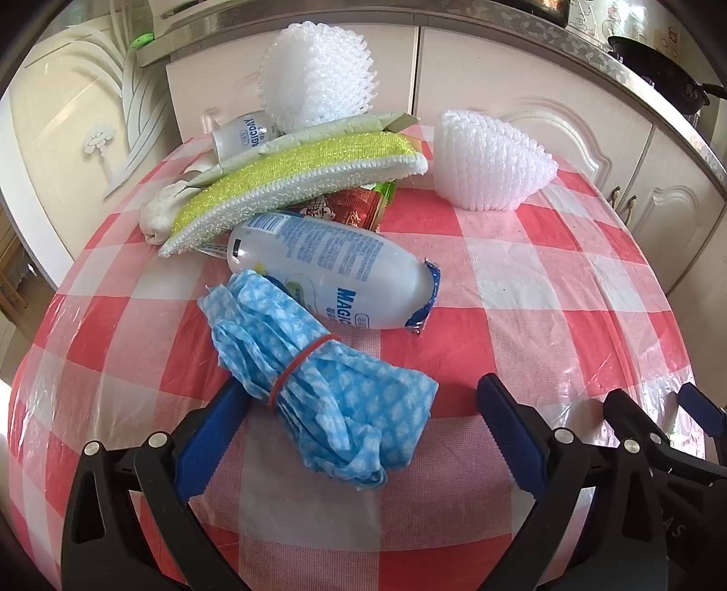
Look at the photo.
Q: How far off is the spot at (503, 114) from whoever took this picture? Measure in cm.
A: I'd say 28.9 cm.
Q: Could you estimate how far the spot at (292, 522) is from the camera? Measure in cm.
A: About 8.0 cm from the camera.
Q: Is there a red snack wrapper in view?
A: yes
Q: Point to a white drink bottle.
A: (336, 268)
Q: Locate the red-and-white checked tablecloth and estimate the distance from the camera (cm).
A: (523, 282), 15.2 cm
